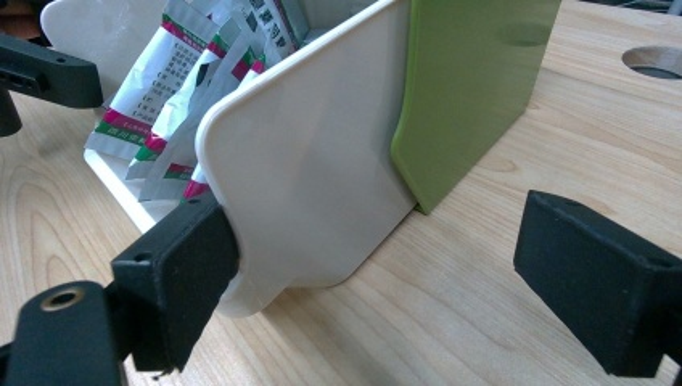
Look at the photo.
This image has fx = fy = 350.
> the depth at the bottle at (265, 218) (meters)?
I can't see the bottle here.
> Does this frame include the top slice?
No
